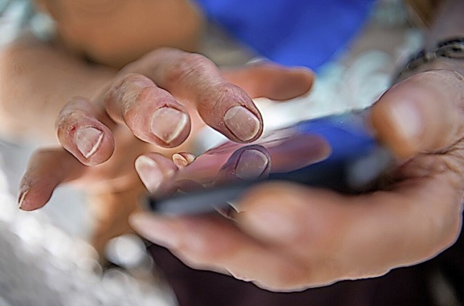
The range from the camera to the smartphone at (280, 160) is 40.8 cm.
